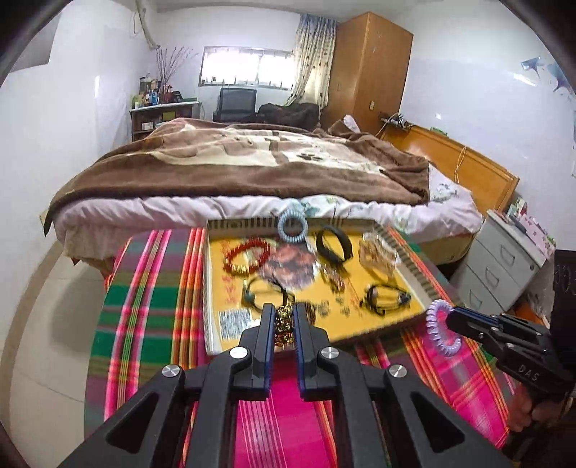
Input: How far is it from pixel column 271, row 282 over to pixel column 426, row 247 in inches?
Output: Approx. 31 in
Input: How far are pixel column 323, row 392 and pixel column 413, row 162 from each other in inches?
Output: Approx. 59 in
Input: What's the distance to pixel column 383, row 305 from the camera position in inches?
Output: Approx. 11 in
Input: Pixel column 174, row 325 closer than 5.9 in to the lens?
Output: No
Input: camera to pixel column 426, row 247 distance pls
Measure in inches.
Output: Approx. 31 in
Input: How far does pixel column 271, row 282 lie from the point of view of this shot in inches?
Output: Approx. 12 in
